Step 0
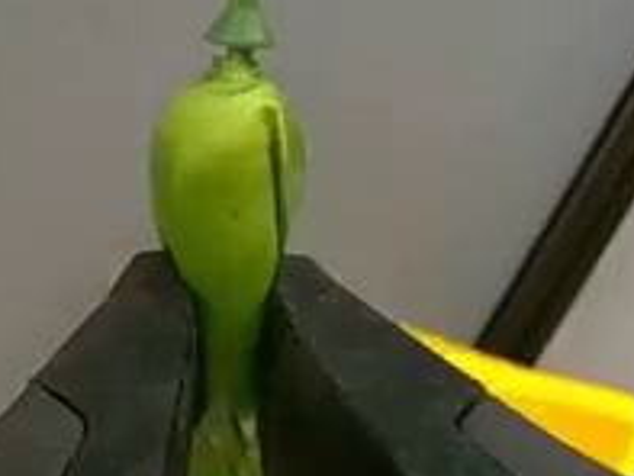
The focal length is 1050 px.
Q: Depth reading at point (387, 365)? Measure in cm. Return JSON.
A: {"estimate_cm": 8.1}
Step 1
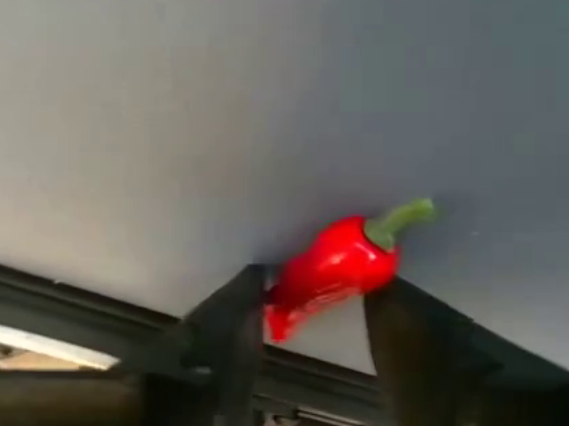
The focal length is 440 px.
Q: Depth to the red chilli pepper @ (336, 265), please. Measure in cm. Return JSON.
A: {"estimate_cm": 9.6}
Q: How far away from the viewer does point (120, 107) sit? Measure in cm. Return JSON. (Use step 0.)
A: {"estimate_cm": 27.6}
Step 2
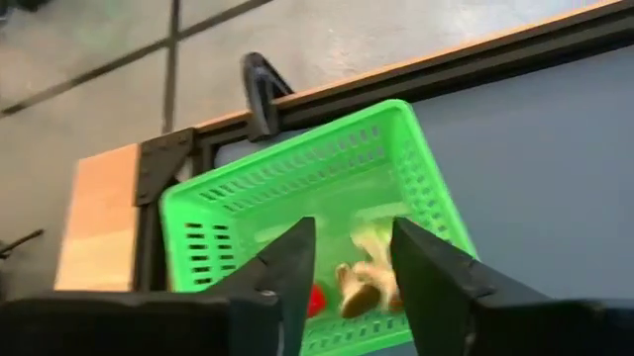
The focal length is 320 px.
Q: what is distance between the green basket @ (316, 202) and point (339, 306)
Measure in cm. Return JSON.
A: {"estimate_cm": 7.1}
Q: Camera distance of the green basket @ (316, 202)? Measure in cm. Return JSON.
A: {"estimate_cm": 22.6}
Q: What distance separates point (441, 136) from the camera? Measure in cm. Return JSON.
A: {"estimate_cm": 23.5}
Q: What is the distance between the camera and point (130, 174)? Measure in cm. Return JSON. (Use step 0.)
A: {"estimate_cm": 28.7}
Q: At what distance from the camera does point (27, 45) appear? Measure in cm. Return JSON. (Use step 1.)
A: {"estimate_cm": 7.0}
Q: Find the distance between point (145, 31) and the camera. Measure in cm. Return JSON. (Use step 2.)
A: {"estimate_cm": 164.7}
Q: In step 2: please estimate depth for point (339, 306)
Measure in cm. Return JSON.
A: {"estimate_cm": 20.1}
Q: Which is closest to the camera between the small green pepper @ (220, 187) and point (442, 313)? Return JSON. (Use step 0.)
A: {"estimate": "small green pepper @ (220, 187)"}
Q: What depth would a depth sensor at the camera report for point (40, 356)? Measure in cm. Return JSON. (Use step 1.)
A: {"estimate_cm": 14.6}
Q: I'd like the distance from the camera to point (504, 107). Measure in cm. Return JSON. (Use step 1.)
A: {"estimate_cm": 6.7}
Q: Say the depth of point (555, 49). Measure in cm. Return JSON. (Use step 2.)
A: {"estimate_cm": 20.4}
